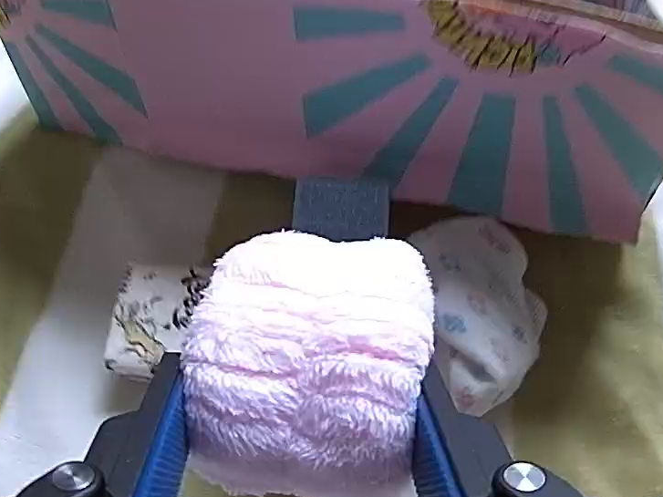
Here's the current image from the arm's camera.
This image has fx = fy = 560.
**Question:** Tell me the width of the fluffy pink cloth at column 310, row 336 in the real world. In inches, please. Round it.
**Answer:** 2

